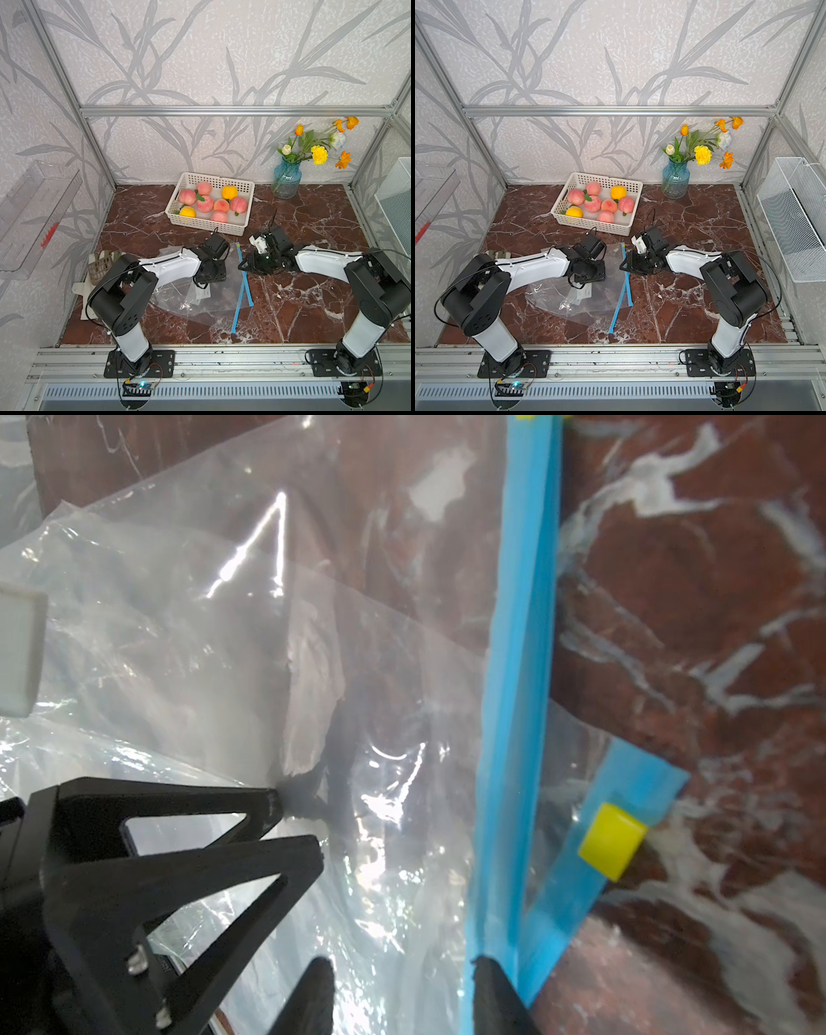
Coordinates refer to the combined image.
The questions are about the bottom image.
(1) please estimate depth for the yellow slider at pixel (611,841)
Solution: 9.2 centimeters.
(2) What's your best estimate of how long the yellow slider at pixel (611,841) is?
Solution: 1.4 centimeters.
